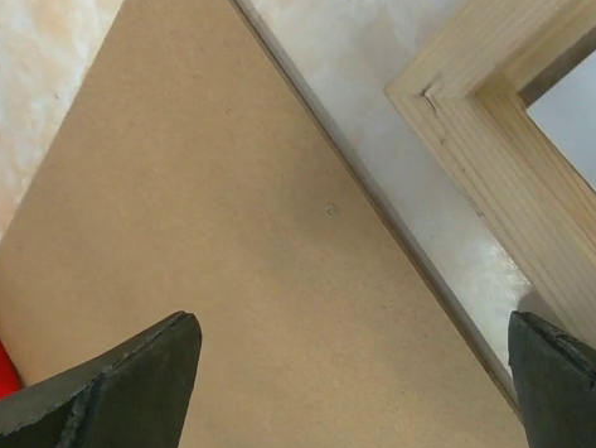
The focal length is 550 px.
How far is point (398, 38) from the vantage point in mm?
143

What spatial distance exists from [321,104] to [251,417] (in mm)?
137

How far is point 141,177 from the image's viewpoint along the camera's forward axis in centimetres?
22.4

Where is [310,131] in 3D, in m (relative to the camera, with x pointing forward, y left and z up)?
(0.167, -0.004, 0.028)

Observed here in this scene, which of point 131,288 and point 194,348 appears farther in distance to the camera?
point 131,288

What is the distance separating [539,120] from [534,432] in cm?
7.4

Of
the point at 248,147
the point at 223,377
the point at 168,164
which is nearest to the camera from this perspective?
the point at 248,147

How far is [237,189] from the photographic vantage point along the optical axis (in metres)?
0.193

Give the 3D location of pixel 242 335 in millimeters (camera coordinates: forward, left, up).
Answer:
(216, 21, -44)

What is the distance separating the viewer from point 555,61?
4.81 inches

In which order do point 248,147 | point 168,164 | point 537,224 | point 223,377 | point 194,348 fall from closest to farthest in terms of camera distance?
point 537,224 → point 194,348 → point 248,147 → point 168,164 → point 223,377

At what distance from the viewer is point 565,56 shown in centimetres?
12.1

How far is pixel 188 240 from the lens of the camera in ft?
0.715

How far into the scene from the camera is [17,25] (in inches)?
9.63

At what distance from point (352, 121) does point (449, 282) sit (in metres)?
0.055

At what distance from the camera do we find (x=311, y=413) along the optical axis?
206 mm

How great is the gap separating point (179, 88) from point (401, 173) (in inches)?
3.46

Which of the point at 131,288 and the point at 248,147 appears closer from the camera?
the point at 248,147

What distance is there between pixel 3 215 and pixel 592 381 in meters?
0.304

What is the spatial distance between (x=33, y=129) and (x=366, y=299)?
0.180 m

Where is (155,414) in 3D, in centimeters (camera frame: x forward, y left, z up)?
(11.6, 3.0, -4.0)

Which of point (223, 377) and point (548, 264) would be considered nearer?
point (548, 264)

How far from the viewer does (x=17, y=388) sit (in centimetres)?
34.9
